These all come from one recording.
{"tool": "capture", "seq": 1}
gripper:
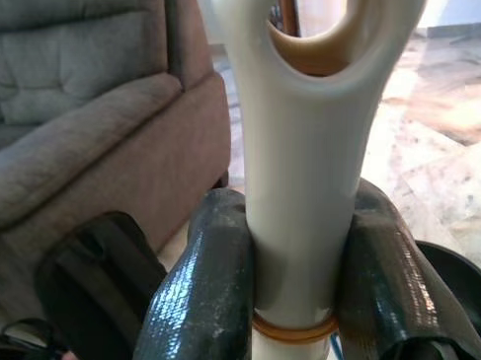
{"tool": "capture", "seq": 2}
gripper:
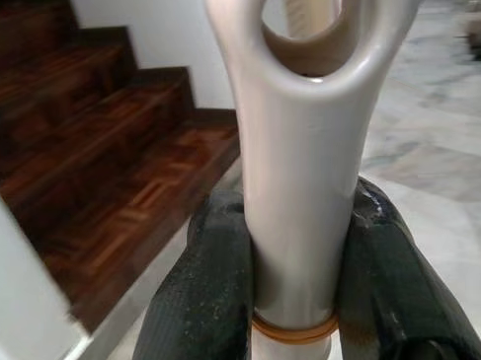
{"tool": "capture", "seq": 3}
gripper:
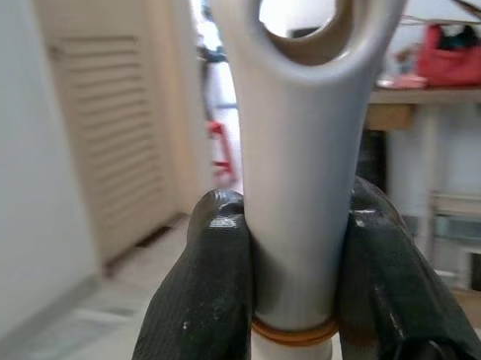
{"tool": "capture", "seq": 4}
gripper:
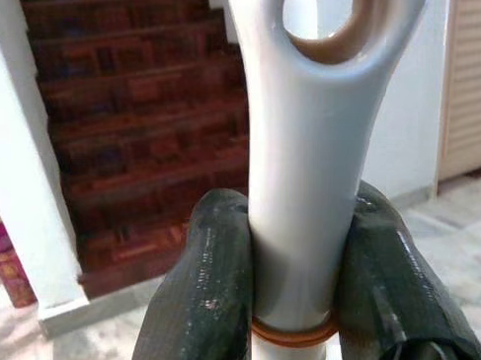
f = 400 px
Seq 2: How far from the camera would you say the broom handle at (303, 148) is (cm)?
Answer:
Approx. 6.2 cm
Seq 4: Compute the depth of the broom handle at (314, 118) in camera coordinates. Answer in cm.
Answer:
Approx. 6.1 cm
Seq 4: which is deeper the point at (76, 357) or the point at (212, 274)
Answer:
The point at (76, 357)
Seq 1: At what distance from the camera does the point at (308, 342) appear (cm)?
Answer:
Approx. 9.0 cm
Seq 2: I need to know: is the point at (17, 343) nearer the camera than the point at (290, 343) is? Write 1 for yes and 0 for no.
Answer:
0
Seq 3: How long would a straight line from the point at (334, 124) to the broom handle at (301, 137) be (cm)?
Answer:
Approx. 0.5 cm
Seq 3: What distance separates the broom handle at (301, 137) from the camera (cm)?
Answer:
Approx. 6.3 cm
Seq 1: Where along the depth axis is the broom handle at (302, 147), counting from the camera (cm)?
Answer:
Approx. 6.2 cm
